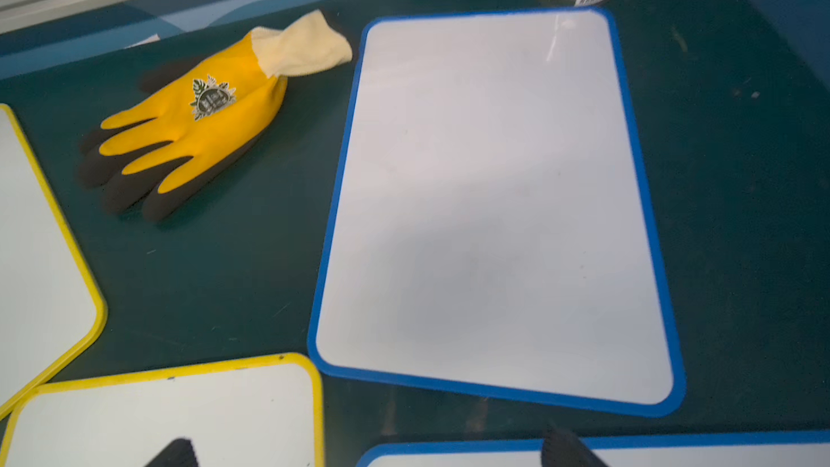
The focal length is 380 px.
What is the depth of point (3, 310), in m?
0.300
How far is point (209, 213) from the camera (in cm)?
31.4
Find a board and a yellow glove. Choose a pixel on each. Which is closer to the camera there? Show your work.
Board: pixel (86, 431), depth ≈ 25.2 cm
Yellow glove: pixel (173, 141), depth ≈ 31.9 cm
Compare the depths: 25.2 < 31.9
Closer to the camera: board
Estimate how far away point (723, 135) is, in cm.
28.0
